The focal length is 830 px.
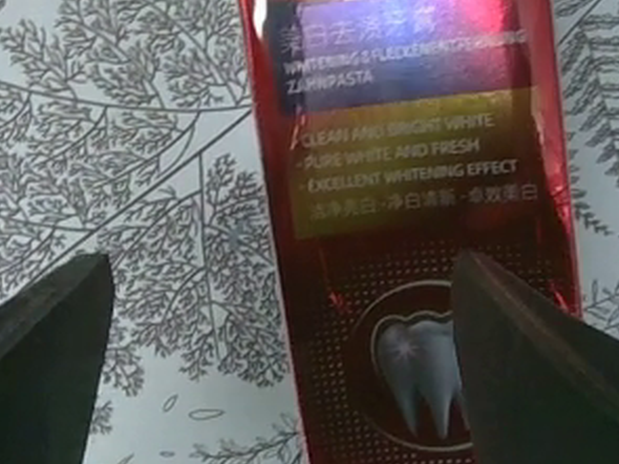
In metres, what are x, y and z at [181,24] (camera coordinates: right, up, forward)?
(-0.030, 0.049, 0.189)

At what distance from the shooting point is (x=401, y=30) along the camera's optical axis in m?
0.143

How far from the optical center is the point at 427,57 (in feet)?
0.470

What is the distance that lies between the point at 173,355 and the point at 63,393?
0.298 ft

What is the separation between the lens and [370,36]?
5.67 inches

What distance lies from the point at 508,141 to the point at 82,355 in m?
0.080

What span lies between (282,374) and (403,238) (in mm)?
70

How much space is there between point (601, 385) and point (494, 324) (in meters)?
0.034

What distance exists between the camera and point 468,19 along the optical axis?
0.140m

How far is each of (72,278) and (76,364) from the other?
0.013 m

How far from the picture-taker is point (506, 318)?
0.375 feet

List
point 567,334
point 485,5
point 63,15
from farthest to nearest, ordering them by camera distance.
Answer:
1. point 63,15
2. point 485,5
3. point 567,334

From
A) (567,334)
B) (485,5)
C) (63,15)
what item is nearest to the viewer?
(567,334)

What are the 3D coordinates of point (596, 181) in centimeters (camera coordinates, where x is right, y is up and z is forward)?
(6.4, 1.1, 18.4)

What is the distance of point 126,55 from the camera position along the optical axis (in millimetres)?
193

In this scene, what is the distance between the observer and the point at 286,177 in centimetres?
15.2

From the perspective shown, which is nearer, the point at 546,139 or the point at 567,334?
the point at 567,334

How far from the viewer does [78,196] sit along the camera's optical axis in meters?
0.204

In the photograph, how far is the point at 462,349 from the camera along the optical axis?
14.4 centimetres

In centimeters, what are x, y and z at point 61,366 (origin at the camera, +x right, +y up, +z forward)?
(-3.6, -1.9, 11.9)

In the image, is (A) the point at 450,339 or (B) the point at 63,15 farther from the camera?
(B) the point at 63,15

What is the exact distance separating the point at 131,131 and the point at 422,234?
8.3 cm

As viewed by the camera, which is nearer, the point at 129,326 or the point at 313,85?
the point at 313,85
